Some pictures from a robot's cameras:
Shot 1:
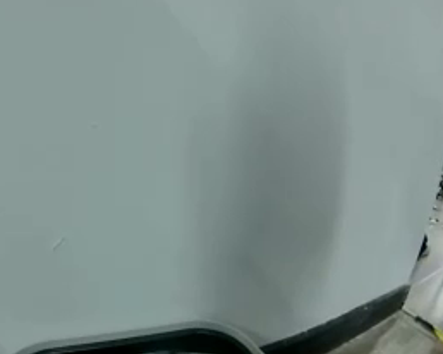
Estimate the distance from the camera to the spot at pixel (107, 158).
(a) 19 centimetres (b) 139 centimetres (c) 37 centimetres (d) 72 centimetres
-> a
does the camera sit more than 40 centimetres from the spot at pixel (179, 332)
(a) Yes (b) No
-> b
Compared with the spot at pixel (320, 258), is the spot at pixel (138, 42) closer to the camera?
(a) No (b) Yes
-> b
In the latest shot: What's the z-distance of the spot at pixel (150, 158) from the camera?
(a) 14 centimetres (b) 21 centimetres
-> b
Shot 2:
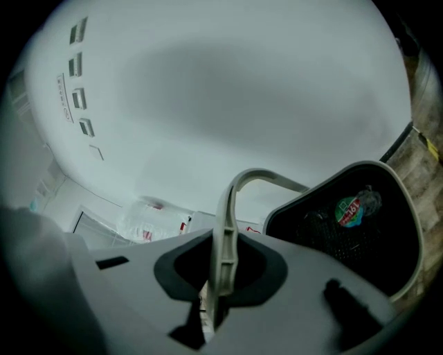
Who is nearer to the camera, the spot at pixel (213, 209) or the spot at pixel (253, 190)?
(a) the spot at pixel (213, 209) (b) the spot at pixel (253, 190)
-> b
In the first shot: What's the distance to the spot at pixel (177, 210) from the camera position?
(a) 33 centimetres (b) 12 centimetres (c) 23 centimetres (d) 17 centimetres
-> c
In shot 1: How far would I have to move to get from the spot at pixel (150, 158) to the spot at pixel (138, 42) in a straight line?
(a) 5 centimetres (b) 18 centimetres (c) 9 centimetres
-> c
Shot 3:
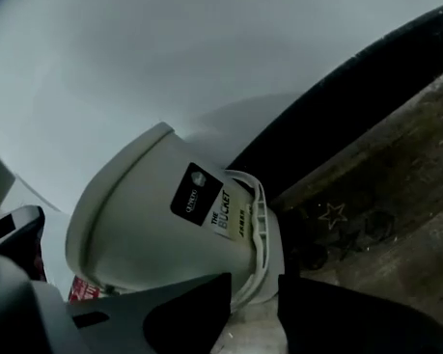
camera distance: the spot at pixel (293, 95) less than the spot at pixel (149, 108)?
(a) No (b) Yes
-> b
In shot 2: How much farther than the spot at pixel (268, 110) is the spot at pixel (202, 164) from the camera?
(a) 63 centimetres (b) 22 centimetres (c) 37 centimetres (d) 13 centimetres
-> d
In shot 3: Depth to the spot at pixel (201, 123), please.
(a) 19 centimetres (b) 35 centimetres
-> a
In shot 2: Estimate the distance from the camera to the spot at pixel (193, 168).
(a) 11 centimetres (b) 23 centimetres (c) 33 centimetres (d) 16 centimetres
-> c
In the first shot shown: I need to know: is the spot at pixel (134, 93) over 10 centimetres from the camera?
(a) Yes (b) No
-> a
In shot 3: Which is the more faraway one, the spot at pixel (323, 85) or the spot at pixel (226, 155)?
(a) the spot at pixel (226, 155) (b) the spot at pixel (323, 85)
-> a
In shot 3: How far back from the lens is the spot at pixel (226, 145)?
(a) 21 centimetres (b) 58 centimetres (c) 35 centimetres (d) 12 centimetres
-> a
